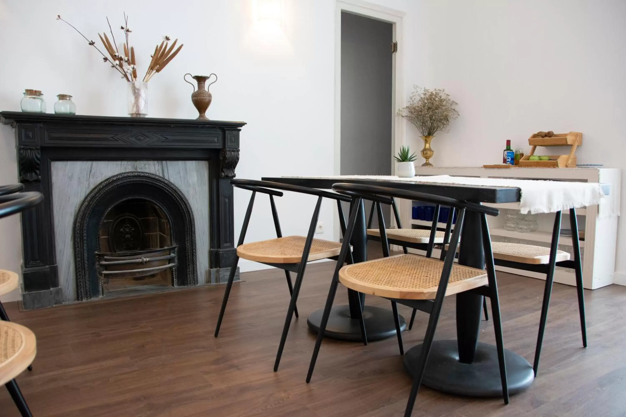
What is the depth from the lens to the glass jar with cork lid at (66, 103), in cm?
283.4
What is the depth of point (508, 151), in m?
3.855
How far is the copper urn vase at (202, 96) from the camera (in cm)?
324.4
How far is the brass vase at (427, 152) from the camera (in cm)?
456.2
